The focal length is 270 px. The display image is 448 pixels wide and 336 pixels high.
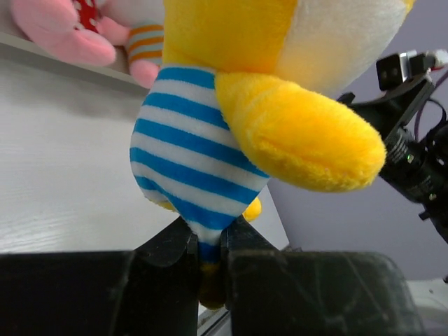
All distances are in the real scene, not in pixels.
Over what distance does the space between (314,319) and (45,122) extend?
0.390m

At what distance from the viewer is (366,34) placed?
79mm

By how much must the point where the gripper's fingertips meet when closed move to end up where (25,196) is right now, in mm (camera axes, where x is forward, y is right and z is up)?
(135, -204, -9)

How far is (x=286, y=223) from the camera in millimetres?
868

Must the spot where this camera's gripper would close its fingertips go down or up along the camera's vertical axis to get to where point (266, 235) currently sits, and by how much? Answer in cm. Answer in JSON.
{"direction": "down", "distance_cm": 14.9}

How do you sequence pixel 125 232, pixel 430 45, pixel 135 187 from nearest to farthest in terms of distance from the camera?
pixel 125 232
pixel 135 187
pixel 430 45

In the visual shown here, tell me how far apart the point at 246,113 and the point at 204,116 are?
17mm

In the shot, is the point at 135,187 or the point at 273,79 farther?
the point at 135,187

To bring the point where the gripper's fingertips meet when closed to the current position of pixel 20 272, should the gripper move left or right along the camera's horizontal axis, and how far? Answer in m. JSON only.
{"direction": "left", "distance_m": 0.019}

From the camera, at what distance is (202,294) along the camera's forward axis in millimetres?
92

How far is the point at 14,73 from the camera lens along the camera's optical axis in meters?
0.325

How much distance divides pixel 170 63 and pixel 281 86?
0.138 ft

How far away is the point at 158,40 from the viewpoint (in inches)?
14.93

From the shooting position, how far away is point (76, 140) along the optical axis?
36.0 centimetres

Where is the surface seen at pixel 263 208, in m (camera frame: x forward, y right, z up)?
(0.762, 0.106, -0.103)

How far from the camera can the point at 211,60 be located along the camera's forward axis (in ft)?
0.281

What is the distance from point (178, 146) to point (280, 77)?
3.8 centimetres

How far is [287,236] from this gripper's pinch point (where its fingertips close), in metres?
0.768

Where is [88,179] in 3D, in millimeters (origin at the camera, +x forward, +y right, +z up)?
(353, -177, -9)

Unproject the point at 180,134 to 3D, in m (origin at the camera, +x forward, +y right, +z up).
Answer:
(0.088, -0.015, 0.012)

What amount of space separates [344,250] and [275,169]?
32.44 inches

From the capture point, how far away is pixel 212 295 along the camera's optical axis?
9.1 centimetres

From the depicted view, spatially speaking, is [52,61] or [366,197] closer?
[52,61]

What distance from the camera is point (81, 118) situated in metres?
0.379

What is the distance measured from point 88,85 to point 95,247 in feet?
0.800

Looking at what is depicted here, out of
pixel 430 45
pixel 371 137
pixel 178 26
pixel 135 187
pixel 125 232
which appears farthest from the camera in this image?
pixel 430 45

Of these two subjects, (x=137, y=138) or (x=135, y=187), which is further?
(x=135, y=187)
